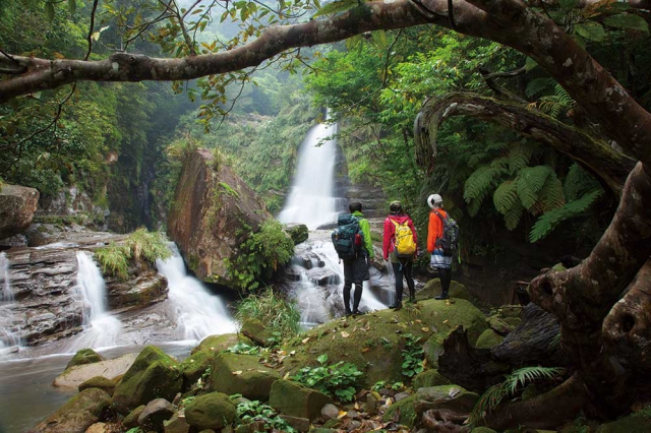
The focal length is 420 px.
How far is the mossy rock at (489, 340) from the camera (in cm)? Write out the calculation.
Opposite edges: (477, 338), (503, 338)
True span: about 28.4 cm
Apparent span = 503 - 477 = 26 px
Distance from the camera = focal length * true span / apparent span = 420 * 28.4 / 26 = 458.8 cm
